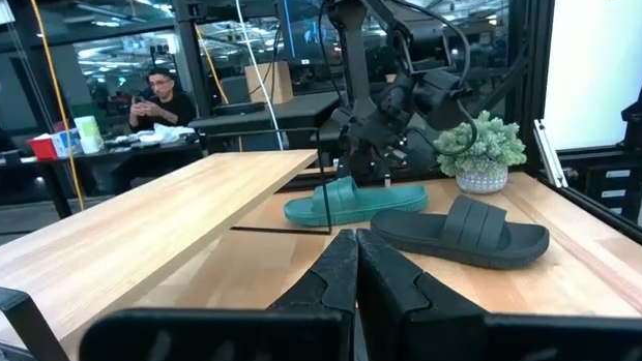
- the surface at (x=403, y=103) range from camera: 51.9 centimeters
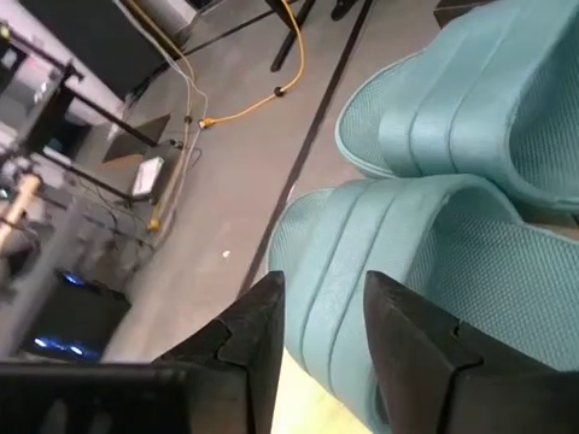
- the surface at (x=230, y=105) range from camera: 306.5 centimeters
